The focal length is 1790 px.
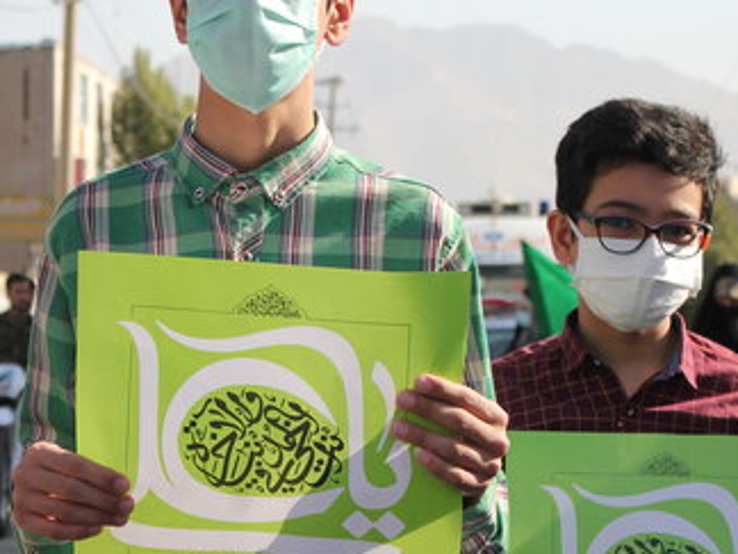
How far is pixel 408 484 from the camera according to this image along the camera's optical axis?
7.98 feet

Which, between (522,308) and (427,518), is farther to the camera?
(522,308)

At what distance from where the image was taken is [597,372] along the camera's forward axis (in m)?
3.45

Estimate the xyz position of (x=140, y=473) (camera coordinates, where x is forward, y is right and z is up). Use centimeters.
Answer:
(241, -31, -26)

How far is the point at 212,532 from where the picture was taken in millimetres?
2409

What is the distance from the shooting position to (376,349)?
2421 millimetres

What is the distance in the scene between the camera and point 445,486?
244cm

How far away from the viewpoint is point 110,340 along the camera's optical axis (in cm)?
243

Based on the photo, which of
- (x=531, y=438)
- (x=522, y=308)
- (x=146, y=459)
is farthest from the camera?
(x=522, y=308)

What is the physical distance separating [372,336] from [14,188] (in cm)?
5453

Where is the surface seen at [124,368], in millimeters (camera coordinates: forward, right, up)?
(2420, -332, -124)

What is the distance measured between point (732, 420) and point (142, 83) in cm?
6184

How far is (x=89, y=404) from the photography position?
2403 mm

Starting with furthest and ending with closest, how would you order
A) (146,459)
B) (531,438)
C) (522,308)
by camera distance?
(522,308)
(531,438)
(146,459)

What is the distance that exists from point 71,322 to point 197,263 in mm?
280

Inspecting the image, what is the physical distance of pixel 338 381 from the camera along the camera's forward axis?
7.94 feet

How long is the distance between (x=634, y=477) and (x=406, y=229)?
0.62 m

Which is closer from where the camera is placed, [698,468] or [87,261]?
[87,261]

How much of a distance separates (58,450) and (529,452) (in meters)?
0.86

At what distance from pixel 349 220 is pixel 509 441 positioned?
0.41 metres

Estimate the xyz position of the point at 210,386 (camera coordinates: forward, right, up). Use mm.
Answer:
(2422, -214, -148)

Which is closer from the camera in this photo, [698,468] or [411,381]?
[411,381]

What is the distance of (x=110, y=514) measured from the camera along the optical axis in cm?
235
